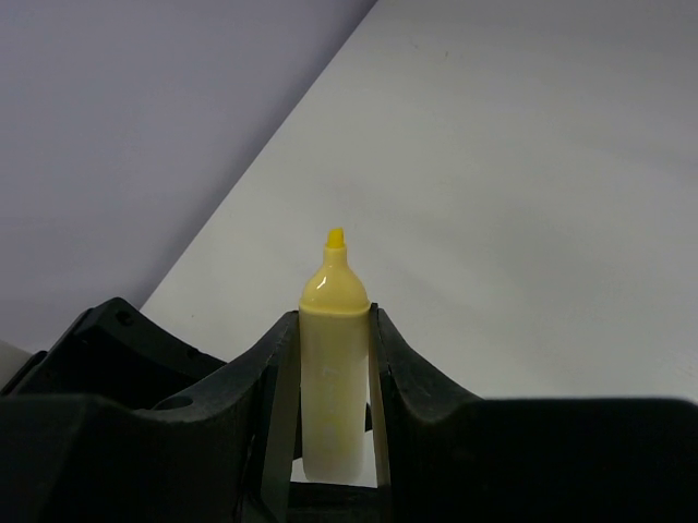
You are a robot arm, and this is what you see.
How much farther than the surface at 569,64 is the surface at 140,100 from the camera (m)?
0.109 m.
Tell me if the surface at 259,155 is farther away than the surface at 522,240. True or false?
True.
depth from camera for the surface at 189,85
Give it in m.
0.536 m.
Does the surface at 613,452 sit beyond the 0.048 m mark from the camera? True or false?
False.
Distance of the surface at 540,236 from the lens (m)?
0.343 m.
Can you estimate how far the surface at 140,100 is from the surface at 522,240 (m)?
0.457 m.
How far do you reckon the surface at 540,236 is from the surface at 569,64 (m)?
0.183 m.
